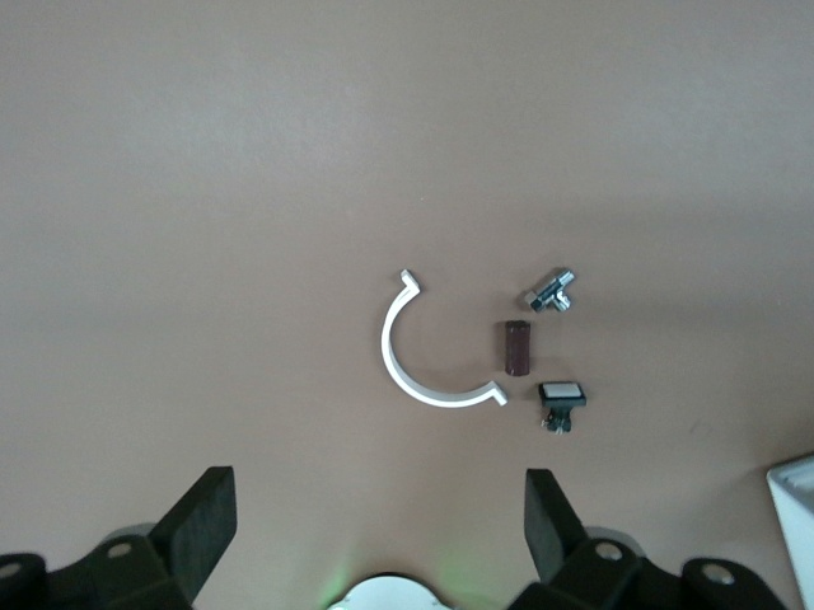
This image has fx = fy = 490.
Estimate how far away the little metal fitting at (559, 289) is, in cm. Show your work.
Actual span ~ 5.6 cm
Edge pixels: (537, 310), (574, 276)
Apparent span = sqrt((574 - 537)**2 + (310 - 276)**2) = 50 px
Depth = focal length * actual span / apparent span = 490 * 5.6 / 50 = 54.9 cm
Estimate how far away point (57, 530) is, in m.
0.72
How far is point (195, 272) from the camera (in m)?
0.59
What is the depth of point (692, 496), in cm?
64.1
